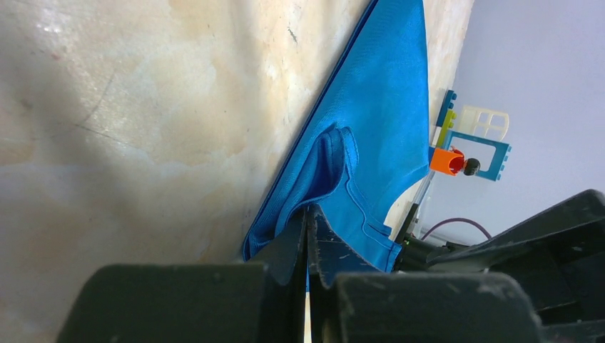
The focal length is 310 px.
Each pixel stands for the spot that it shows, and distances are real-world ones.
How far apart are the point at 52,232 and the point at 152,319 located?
4.8cm

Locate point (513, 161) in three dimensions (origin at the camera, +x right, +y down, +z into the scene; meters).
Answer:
(0.440, -0.022, 0.653)

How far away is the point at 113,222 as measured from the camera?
7.2 centimetres

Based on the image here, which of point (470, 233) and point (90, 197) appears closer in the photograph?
point (90, 197)

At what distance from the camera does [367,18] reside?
15.7 cm

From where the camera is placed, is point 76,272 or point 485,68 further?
point 485,68

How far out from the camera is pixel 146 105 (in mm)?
70

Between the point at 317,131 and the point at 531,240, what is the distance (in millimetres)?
185

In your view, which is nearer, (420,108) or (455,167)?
(420,108)

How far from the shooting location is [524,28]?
1.719ft

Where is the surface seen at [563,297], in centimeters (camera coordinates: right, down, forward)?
(17.9, 8.8, 21.3)

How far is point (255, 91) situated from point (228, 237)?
0.05 meters

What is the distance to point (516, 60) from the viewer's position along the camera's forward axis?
0.55 metres

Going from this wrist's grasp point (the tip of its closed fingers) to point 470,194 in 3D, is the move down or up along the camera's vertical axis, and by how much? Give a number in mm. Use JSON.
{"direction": "down", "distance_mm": 36}

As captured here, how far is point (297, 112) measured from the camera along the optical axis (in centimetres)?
12.9

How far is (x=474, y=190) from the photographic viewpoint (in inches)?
29.11

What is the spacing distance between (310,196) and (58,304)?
0.10 metres

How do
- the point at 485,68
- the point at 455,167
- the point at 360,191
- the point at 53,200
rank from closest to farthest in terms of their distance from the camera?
the point at 53,200 → the point at 360,191 → the point at 455,167 → the point at 485,68

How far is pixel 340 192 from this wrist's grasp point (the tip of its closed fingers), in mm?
42

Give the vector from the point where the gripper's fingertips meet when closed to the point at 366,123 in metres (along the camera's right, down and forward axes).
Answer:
(0.037, -0.049, 0.044)

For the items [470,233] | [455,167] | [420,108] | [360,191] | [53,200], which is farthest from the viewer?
[470,233]

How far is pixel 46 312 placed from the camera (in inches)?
2.55

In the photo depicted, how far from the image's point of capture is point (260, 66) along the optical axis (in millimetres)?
100

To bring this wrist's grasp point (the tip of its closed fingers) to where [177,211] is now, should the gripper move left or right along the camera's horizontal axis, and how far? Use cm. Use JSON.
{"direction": "left", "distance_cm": 3.7}

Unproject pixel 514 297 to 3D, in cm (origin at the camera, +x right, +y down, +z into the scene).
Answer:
(2.1, 1.3, 3.1)

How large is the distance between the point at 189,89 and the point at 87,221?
0.127 feet

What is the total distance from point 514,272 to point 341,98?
0.20 m
